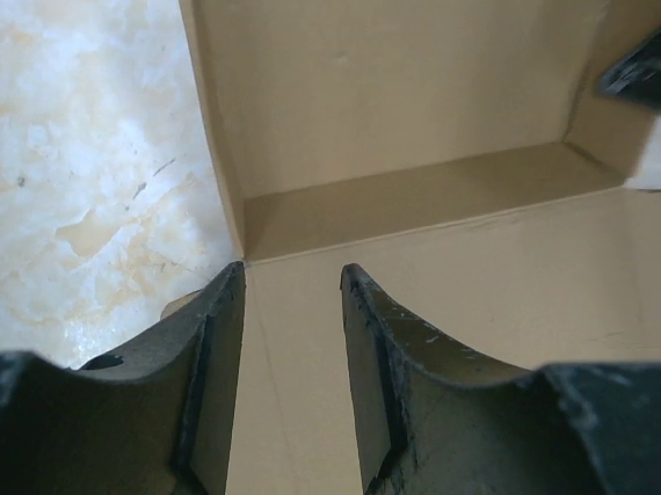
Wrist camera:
How far in front of the tool tip does the box @ (409,124) sit along the approach axis, ignoring sideways offset?
1) 0.327 meters
2) 0.628 meters
3) 0.170 meters
3
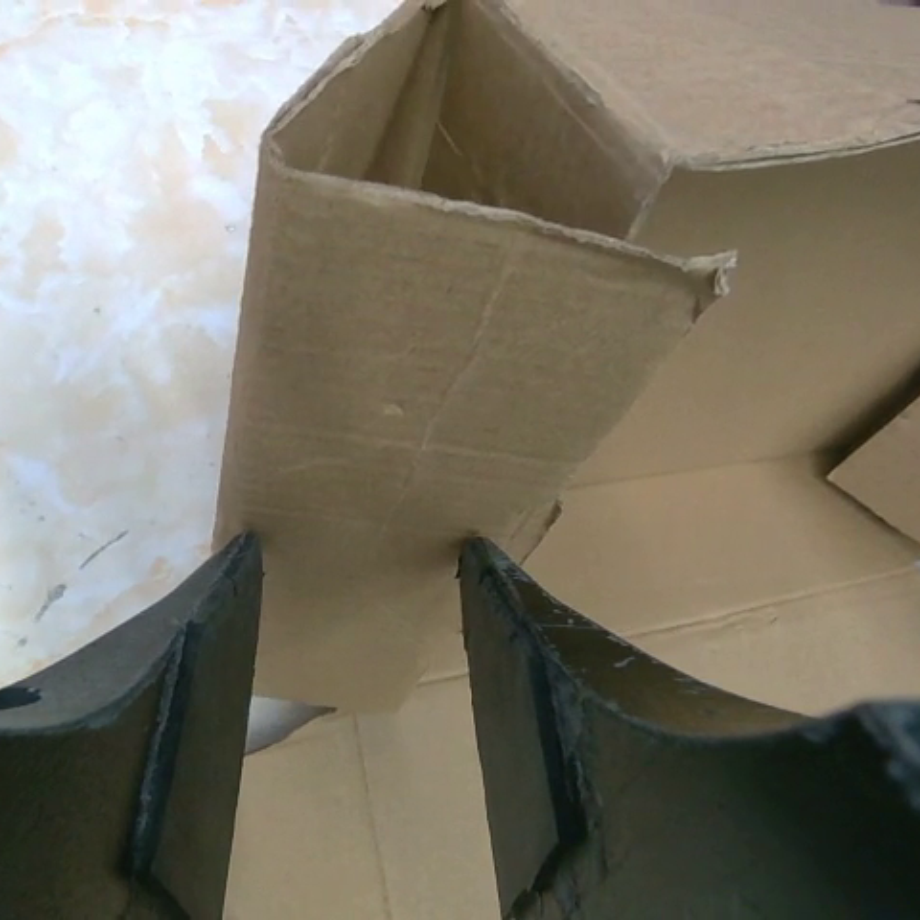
How far in front of the tool tip does the cardboard @ (905,474) sit along the approach axis, ignoring sideways offset?
1) 0.685 meters
2) 0.371 meters
3) 0.201 meters
4) 0.109 meters
4
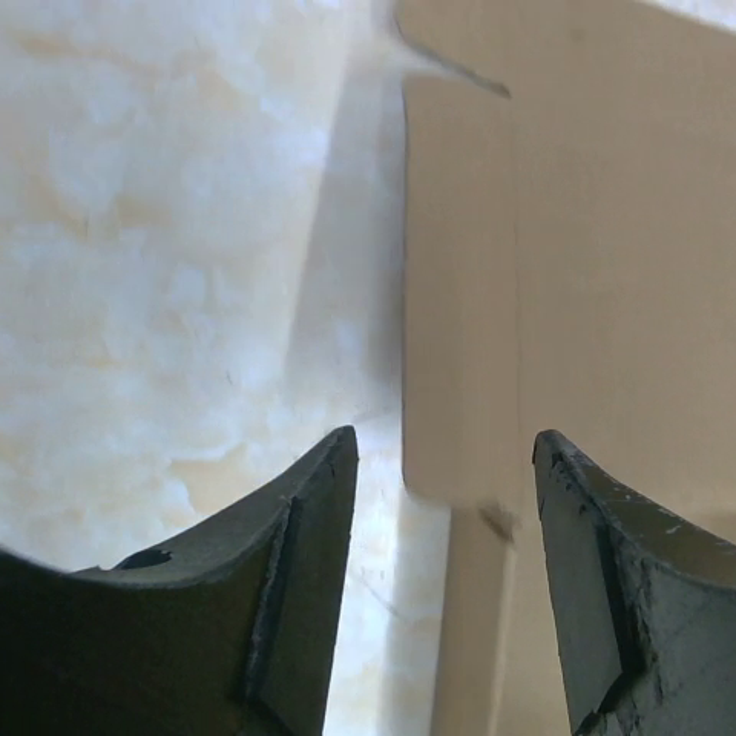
How far in front of the tool tip does the cardboard @ (672,221) sit along the approach axis, ignoring sideways offset?
1) 0.150 meters
2) 0.219 meters
3) 0.102 meters
1
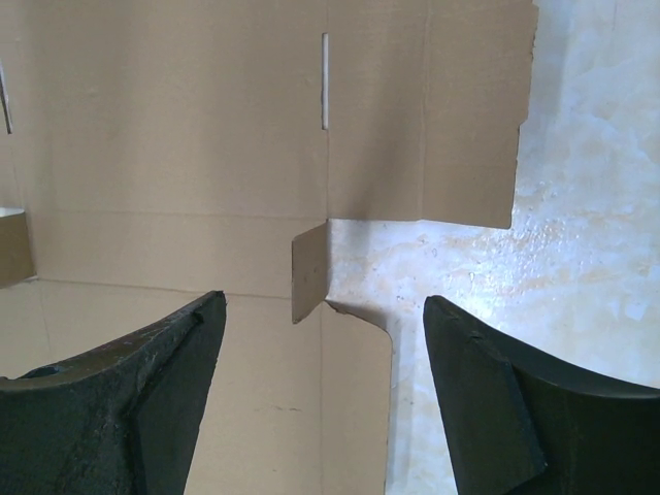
How far in front of the tool tip does the cardboard @ (179,165) sit along the approach axis, ignoring sideways offset?
1) 0.159 meters
2) 0.233 meters
3) 0.342 meters
4) 0.108 meters
1
